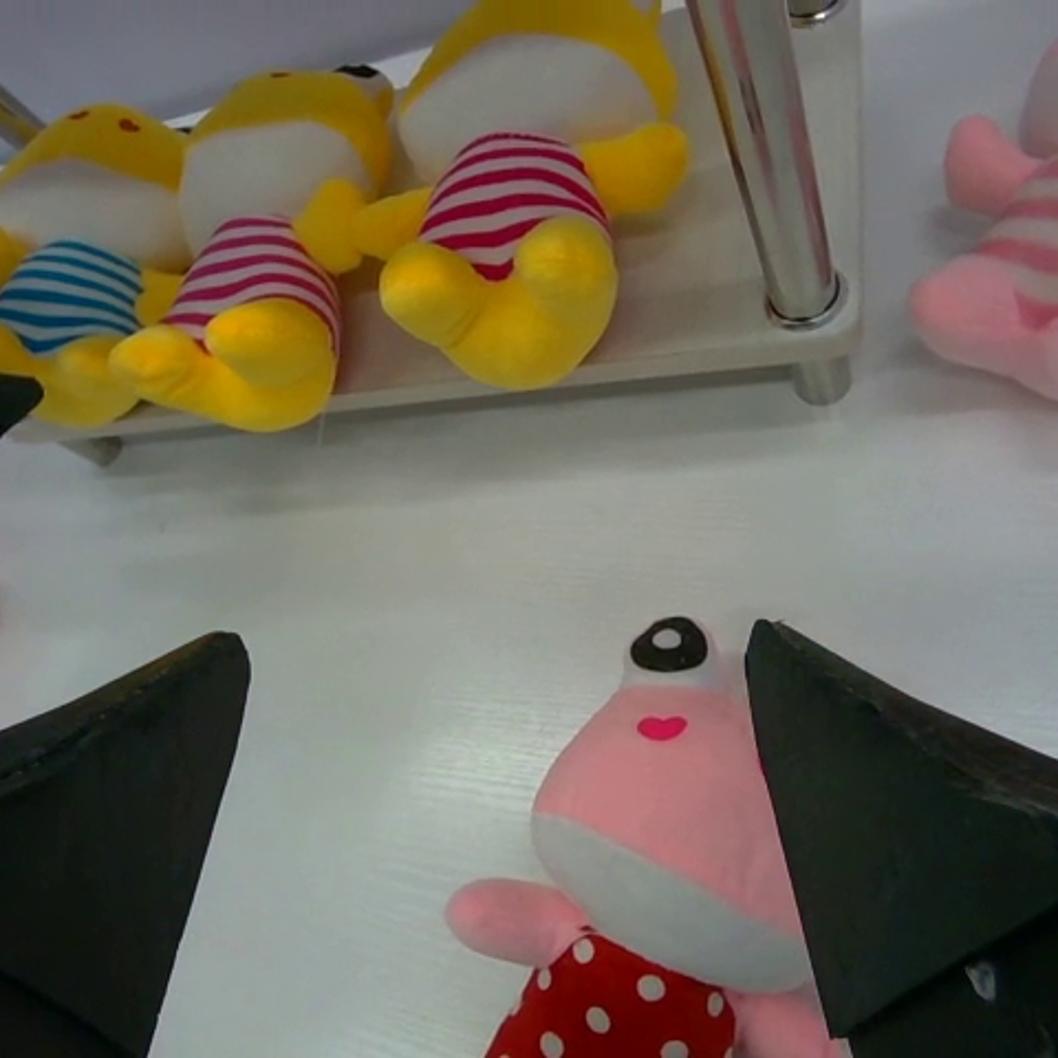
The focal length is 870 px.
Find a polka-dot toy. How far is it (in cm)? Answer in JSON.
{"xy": [600, 1001], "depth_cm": 26.6}
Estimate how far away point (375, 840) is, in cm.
39.6
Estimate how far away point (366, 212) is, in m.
0.369
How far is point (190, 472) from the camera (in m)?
0.541
